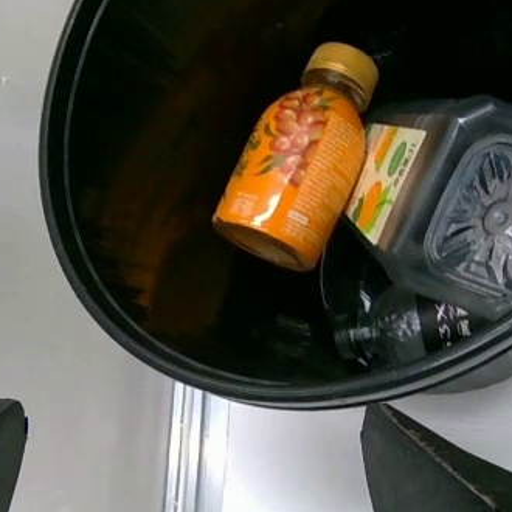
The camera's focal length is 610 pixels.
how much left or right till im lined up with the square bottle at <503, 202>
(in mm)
Roughly 118 millimetres to the right.
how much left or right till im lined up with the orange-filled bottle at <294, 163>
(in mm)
Roughly 46 millimetres to the right.
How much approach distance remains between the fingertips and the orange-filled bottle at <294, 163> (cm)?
18.8 centimetres or so.
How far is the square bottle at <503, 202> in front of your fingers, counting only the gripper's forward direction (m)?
That'd be 0.111 metres.
